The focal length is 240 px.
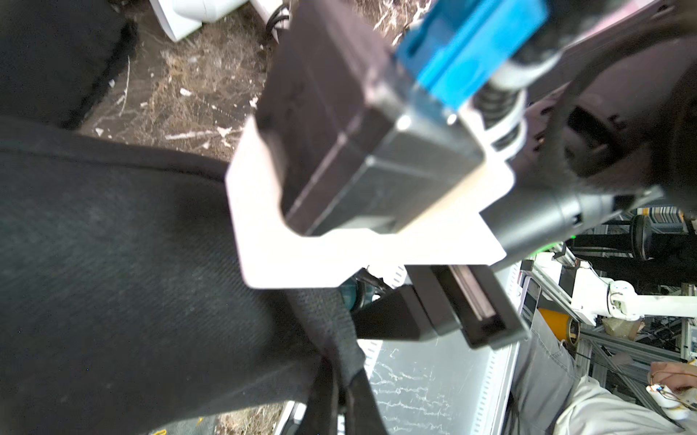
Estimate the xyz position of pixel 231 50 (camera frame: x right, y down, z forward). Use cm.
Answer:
(-14.4, -20.7, 32.4)

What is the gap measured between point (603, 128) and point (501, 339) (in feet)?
0.262

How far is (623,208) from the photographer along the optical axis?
9.3 cm

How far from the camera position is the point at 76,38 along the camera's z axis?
0.799 ft

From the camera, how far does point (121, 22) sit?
0.821 feet

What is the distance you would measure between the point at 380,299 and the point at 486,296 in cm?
4.0

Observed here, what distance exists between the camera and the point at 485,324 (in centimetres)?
8.7

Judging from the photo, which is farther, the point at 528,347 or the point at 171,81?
the point at 528,347

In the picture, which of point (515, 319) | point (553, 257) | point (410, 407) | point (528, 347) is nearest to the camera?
point (515, 319)

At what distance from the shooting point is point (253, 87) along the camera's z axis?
337 millimetres

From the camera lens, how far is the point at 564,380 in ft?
2.577

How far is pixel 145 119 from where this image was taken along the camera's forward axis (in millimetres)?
278

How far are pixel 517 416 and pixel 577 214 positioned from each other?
3.317 feet

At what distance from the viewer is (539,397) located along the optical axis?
0.768 metres

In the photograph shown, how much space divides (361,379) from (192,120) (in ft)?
1.093

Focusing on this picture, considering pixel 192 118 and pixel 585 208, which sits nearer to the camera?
pixel 585 208

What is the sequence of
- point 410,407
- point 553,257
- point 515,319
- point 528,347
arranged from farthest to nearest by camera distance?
1. point 553,257
2. point 528,347
3. point 410,407
4. point 515,319

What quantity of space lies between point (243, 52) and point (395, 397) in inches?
22.69

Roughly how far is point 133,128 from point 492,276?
0.358 metres

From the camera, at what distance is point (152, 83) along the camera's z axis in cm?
28.2

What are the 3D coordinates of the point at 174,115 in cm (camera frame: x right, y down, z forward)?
(-19.8, -11.4, 29.1)

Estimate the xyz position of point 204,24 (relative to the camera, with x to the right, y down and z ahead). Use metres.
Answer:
(-0.172, -0.229, 0.310)

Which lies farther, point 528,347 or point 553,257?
point 553,257
